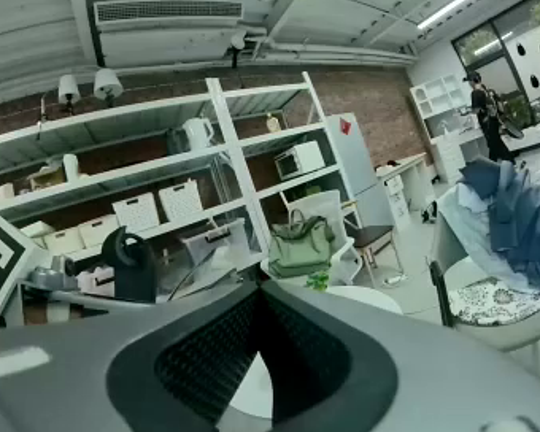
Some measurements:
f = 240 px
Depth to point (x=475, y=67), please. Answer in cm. approximately 312.8 centimeters
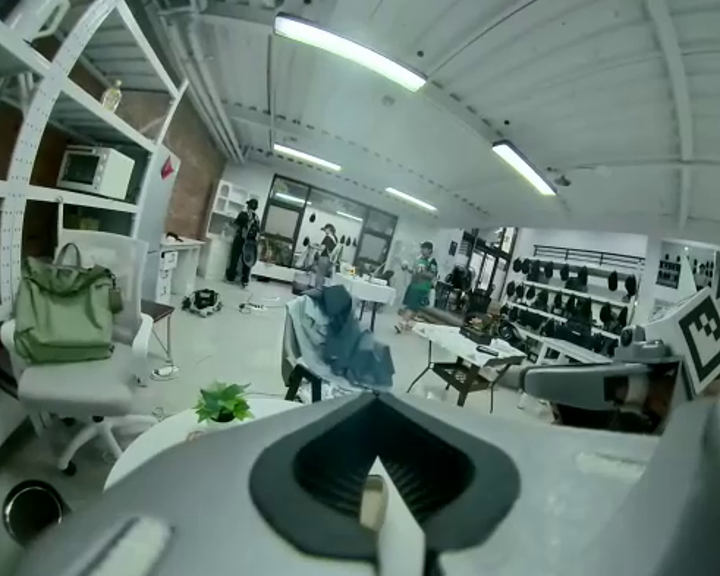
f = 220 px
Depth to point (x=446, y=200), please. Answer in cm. approximately 418.0 centimeters
